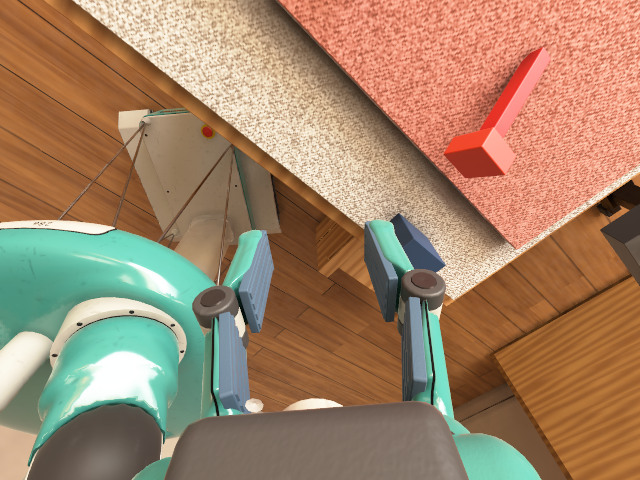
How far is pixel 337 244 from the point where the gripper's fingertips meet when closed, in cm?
97.3

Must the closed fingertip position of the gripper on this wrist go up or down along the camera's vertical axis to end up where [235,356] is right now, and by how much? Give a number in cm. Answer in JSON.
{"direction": "down", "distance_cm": 2.4}

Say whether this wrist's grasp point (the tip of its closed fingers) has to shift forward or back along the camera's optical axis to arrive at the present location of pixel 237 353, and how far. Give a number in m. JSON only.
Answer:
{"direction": "back", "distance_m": 0.045}

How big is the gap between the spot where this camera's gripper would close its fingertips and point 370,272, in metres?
0.026

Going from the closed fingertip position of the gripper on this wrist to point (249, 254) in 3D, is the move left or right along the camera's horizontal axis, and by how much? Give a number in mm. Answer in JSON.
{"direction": "left", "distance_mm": 29}

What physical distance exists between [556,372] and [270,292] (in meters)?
1.727

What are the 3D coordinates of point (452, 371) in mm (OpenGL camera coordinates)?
(994, -986, -2135)

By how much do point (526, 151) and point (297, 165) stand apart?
37.0cm

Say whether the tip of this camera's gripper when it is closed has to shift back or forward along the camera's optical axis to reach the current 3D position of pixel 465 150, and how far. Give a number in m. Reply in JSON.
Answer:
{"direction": "forward", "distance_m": 0.215}

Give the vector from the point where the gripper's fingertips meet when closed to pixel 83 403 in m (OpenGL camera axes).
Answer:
(-0.243, -0.159, -0.157)

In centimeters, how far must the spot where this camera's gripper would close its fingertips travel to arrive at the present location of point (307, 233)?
130.9

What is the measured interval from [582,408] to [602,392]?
0.129 metres

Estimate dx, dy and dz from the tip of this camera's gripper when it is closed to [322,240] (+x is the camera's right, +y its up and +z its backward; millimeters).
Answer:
(12, 8, -1122)

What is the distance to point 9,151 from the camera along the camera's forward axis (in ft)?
3.863

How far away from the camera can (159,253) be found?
41.0 centimetres

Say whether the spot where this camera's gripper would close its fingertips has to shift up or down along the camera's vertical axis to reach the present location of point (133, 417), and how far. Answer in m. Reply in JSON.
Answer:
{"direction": "down", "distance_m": 0.169}

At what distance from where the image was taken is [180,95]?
0.440m

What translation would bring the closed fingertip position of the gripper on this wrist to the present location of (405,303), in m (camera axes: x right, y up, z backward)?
(0.030, -0.012, 0.039)

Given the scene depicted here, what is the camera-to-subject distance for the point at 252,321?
0.371ft

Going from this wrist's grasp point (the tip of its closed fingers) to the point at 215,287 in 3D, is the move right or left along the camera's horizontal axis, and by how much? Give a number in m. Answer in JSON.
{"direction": "left", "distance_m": 0.038}
